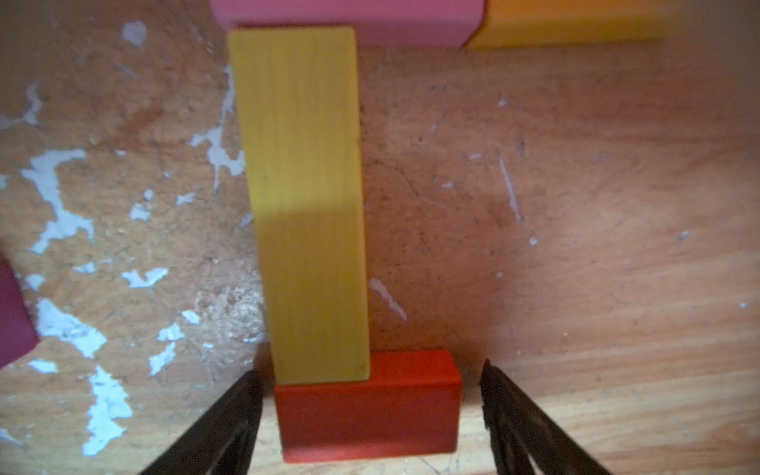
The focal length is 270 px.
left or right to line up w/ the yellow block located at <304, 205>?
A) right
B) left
B)
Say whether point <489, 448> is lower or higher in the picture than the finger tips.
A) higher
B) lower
B)
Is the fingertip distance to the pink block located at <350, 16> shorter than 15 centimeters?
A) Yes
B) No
A)
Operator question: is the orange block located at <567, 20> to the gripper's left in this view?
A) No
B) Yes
A)
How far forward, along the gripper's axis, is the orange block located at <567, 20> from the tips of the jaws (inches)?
0.6 inches.
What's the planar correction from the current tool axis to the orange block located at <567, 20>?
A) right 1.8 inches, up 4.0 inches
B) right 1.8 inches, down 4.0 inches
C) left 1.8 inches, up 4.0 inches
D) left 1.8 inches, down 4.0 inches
A)
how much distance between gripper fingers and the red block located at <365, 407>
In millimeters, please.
11 millimeters.
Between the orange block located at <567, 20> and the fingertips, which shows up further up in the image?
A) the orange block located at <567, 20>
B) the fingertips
A)
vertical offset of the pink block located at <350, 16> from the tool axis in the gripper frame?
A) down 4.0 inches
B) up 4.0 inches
B)
